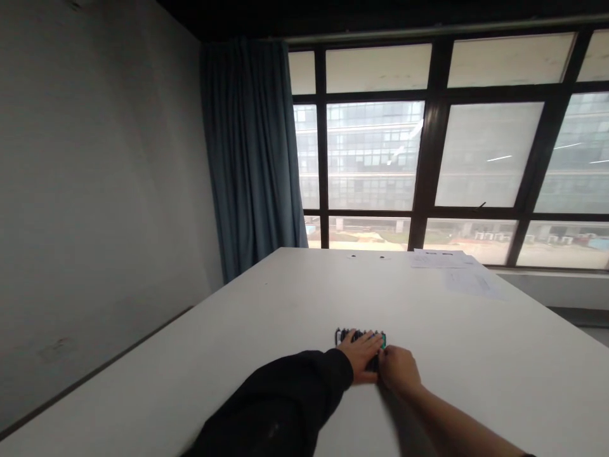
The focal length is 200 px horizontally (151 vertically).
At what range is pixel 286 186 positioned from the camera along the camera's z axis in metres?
1.59

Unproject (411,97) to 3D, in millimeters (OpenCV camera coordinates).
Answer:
(794, -1303, 1340)

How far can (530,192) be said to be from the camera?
3.916ft

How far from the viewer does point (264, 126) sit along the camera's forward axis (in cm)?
155.4

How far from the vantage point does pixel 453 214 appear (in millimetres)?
1421

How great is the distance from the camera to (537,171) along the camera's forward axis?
3.688 feet

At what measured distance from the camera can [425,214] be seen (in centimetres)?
147.2

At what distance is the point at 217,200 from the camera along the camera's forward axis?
1726 millimetres

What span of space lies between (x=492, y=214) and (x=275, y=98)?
2.04m

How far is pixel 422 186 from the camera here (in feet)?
4.62

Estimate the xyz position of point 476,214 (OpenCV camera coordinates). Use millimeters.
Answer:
(1407, -159, 1384)

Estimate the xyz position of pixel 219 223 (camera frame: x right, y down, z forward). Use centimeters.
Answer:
(-65.2, -5.1, 175.6)

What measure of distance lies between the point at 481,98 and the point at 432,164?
642 millimetres

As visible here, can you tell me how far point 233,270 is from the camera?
1864 mm

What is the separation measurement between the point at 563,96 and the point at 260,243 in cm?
255.4
